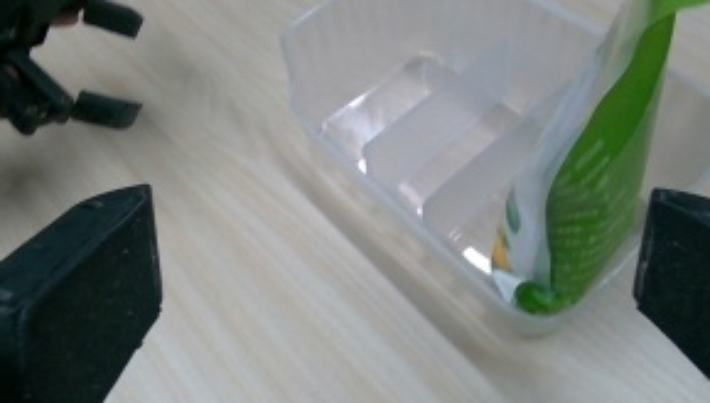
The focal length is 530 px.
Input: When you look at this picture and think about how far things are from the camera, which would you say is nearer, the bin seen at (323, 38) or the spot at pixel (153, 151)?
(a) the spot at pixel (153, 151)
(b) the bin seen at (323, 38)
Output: b
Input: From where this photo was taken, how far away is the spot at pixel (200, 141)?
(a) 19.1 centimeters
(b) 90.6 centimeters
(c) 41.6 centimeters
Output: c
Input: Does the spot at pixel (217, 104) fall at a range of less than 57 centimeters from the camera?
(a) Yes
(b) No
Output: a
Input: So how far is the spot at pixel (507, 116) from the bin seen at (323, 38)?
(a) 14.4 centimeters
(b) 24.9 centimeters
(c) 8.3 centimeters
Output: a
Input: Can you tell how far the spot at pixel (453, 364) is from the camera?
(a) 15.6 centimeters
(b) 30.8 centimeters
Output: b
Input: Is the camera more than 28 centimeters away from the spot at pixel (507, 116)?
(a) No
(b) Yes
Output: b
